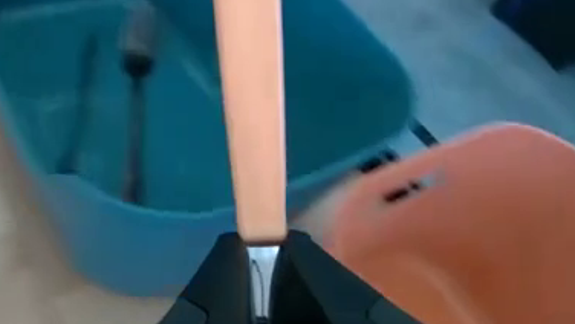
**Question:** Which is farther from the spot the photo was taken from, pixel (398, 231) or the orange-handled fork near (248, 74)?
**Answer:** Pixel (398, 231).

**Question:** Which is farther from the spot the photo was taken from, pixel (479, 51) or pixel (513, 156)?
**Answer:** Pixel (479, 51).

